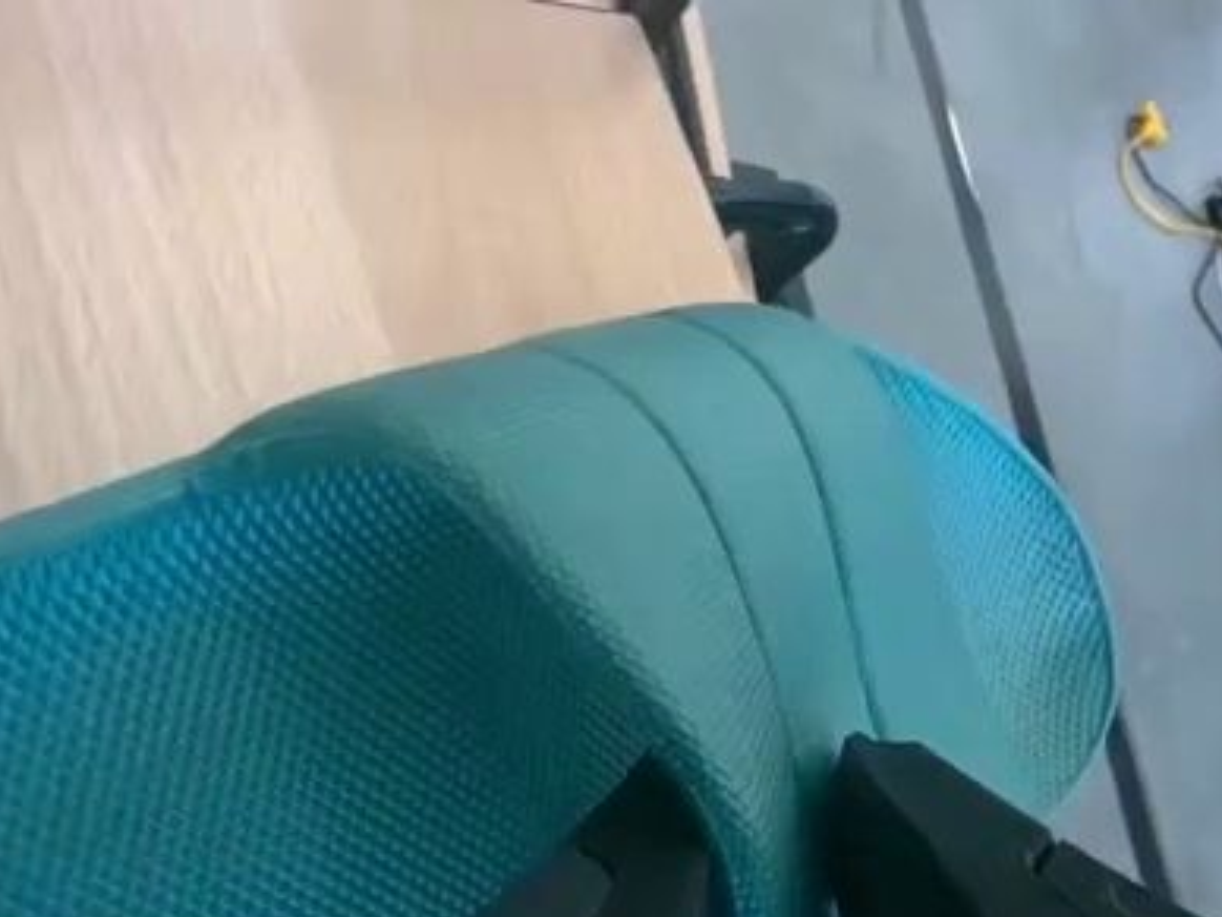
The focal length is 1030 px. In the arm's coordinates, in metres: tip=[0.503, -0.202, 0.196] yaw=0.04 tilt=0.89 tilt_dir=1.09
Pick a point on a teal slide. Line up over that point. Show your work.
Teal slide: pixel (206, 720)
Where the gripper would land: (782, 744)
Error right in the image ≈ -0.055 m
Error up in the image ≈ -0.001 m
Image right, in the arm's axes = (cos(yaw), sin(yaw)) = (cos(0.04), sin(0.04)) = (0.999, 0.040)
Image up, in the arm's axes = (-sin(yaw), cos(yaw)) = (-0.040, 0.999)
Move = error right × image right + error up × image up = -0.055 × (0.999, 0.040) + (-0.001) × (-0.040, 0.999) = (-0.055, -0.003) m
Goal = tip + move = (0.503, -0.202) + (-0.055, -0.003) = (0.448, -0.205) m
Distance to move = √((-0.055)² + (-0.003)²) = 0.055 m
Lined up to begin with (within 0.02 m)? 0.055 ≥ 0.02, so no
